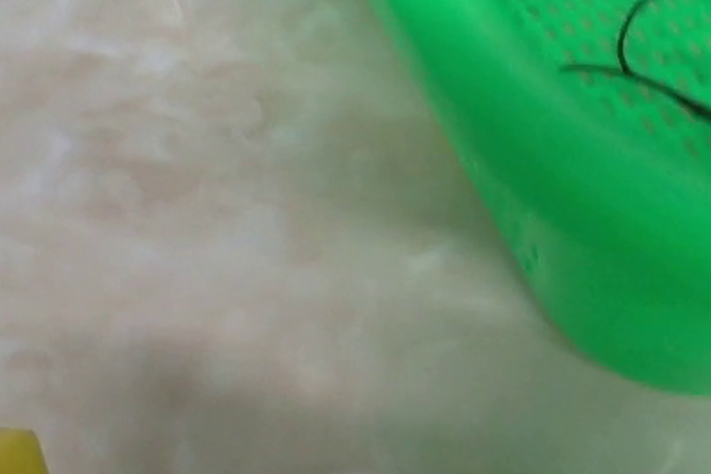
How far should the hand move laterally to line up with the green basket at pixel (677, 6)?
For the green basket at pixel (677, 6): 9.6 centimetres to the right.

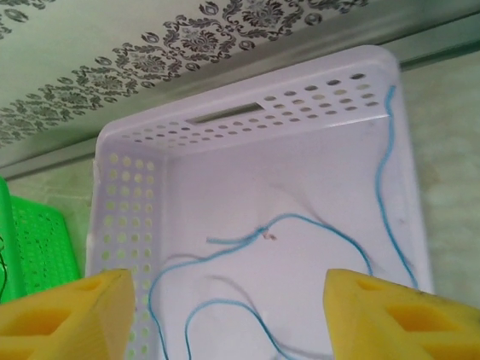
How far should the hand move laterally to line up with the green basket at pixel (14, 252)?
For the green basket at pixel (14, 252): 21.1 centimetres to the left.

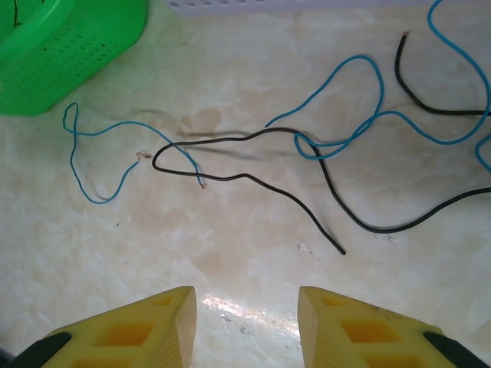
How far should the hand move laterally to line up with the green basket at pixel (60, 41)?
For the green basket at pixel (60, 41): 14.0 centimetres to the left.

